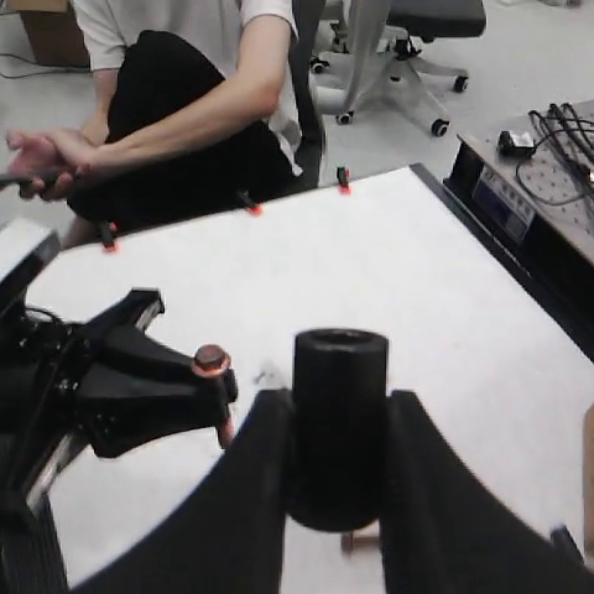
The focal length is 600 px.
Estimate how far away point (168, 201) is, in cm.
95.0
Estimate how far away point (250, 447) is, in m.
0.09
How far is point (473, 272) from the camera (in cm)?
81.0
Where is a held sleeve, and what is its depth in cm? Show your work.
Pixel: (340, 373)
Endpoints: (336, 531), (340, 329)
Apparent size = sqrt((340 - 336)^2 + (531 - 329)^2) = 202 px
True size ≈ 3.5 cm
Depth = focal length * true size / apparent size = 600 * 3.5 / 202 = 10.4 cm
